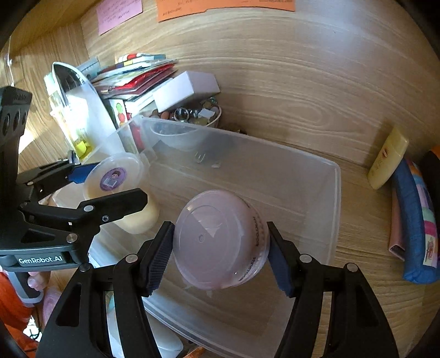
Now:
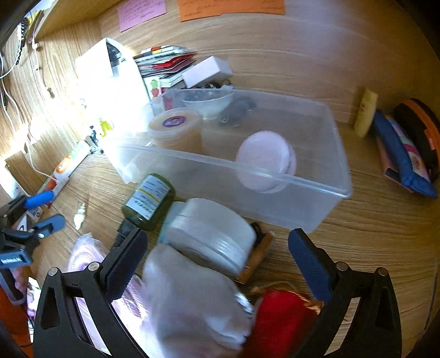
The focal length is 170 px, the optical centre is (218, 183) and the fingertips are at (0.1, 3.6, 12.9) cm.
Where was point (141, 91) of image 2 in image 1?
[103, 118]
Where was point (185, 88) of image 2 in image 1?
[155, 113]
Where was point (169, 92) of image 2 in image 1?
[135, 119]
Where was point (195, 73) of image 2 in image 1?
[166, 94]
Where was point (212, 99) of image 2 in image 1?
[182, 135]
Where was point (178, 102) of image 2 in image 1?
[147, 130]
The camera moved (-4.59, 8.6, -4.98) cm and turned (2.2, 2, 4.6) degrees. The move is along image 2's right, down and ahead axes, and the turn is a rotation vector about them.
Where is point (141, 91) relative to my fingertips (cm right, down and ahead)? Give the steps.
Match in image 1: (103, 118)
Lens distortion: too large to triangulate
Depth by eye ≈ 24.7 cm
Right of the camera ≈ -13.6 cm
Down from the camera ≈ -16.2 cm
Offset = (right, down, depth) - fingertips = (-13.6, -16.2, 24.7) - (0.1, 3.6, 12.9) = (-13.7, -19.8, 11.8) cm
Between the fingers? no
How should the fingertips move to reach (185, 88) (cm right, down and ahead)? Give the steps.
Match in image 1: (155, 113)
Lens distortion: large, but it has little effect on this depth
With the camera's turn undone = (155, 113) rotated by (-2.2, -2, -4.6) degrees = (144, 125)
Shift in x = 144 - 185 = -41 px
Pixels from centre = 144 - 218 = -74 px
Depth = (focal length * move right - pixels from centre * move ahead) / shift = (170 * (-4.59) - (-74) * (-4.98)) / (-41) = (-780.3 - 368.52) / (-41) = -1148.82 / (-41) = 28.0 cm
Right of the camera ≈ -6.2 cm
Down from the camera ≈ -17.7 cm
Offset = (right, down, depth) - fingertips = (-6.2, -17.7, 28.0) - (0.1, 3.6, 12.9) = (-6.3, -21.3, 15.1) cm
Between the fingers? no
